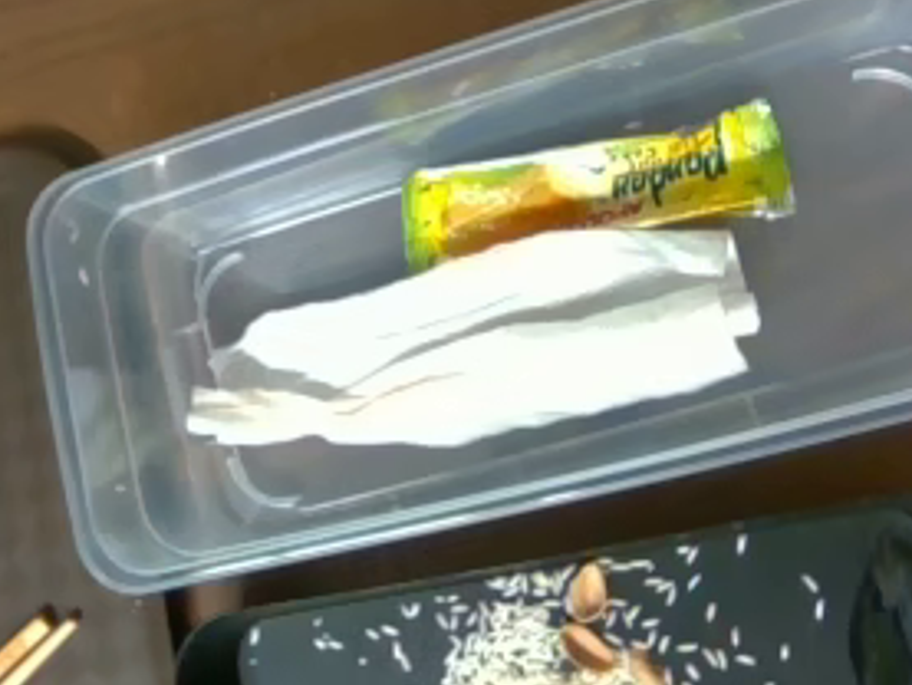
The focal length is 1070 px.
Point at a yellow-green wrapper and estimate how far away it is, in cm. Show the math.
Location: (706, 169)
Endpoints: (405, 211), (783, 155)
Size in the image = sqrt((783 - 405)^2 + (211 - 155)^2) = 382 px
Real size: about 12.9 cm
Depth = focal length * real size / size in the image = 1070 * 12.9 / 382 = 36.1 cm
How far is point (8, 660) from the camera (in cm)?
42.6
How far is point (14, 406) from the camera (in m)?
0.445
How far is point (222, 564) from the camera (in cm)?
38.1
